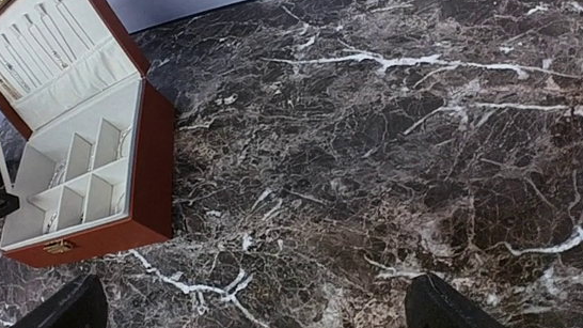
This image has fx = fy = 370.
If an object at the centre and the lid were listed from right to left, would the lid be listed before or after the centre object?
A) after B) before
A
If the lid slid sideways at a constant speed, which way, left or right, would get it out of the photo later?
A) left B) right
B
